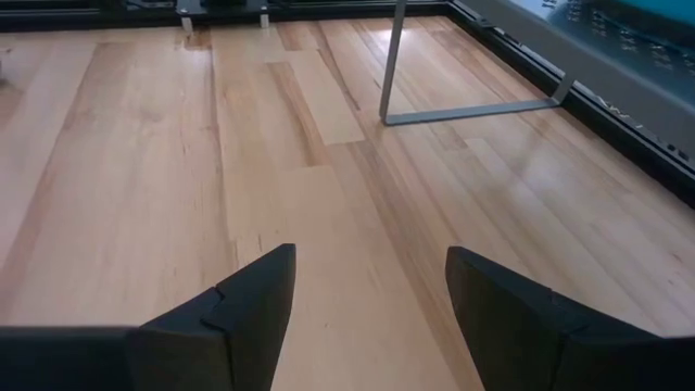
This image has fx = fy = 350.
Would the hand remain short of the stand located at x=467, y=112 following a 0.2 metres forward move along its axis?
Yes.

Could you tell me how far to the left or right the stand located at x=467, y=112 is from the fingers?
From here, 124 millimetres to the right.

